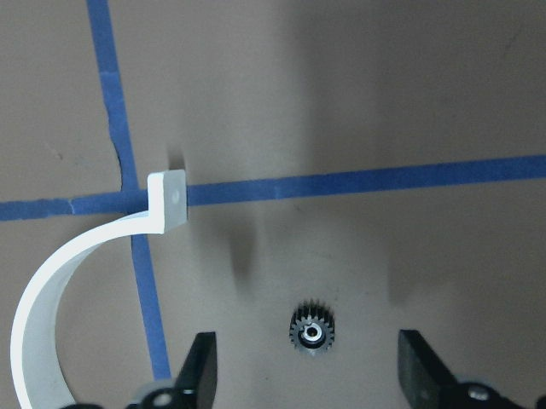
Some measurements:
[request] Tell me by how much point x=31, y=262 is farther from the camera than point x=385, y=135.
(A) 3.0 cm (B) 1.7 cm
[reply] (A)
